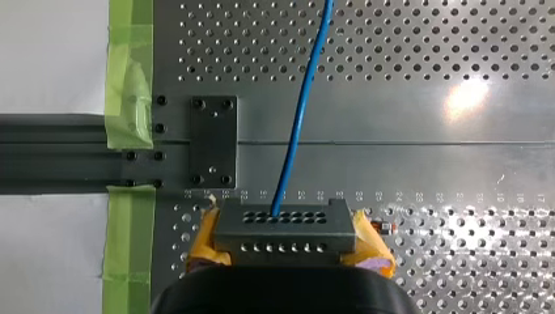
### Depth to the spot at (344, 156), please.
approx. 411 millimeters

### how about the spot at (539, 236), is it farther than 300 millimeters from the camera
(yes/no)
yes

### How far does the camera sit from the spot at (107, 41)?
approx. 435 millimeters

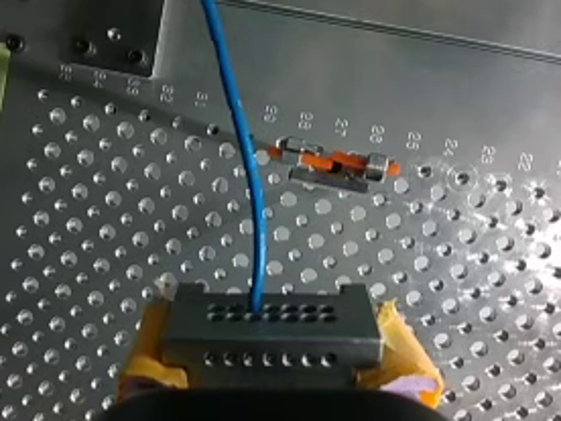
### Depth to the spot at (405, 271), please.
approx. 343 millimeters

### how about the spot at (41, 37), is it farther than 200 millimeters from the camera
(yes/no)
yes

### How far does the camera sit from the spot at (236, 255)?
approx. 349 millimeters

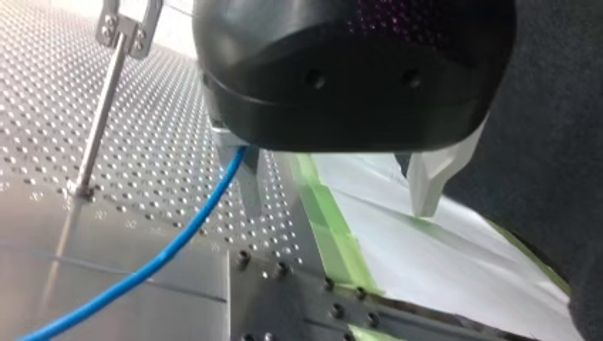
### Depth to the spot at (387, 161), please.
approx. 905 millimeters

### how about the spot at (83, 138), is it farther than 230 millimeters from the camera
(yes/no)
yes

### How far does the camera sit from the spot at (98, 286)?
approx. 236 millimeters

